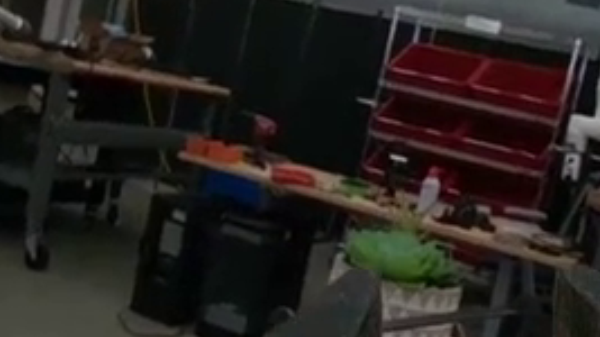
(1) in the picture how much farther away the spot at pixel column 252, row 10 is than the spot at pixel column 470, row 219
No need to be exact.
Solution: 1.7 m
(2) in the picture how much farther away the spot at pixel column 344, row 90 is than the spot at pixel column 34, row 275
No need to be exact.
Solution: 0.8 m
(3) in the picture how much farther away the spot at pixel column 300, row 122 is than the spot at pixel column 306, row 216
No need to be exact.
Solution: 1.3 m
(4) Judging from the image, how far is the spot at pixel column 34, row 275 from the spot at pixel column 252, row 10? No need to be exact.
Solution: 2.0 m
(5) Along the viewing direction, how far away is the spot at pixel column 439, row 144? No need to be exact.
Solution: 3.9 m
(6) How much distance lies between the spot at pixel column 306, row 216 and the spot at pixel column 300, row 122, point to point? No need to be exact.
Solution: 1.4 m
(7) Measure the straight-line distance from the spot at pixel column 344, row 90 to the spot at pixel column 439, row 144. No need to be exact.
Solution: 0.7 m
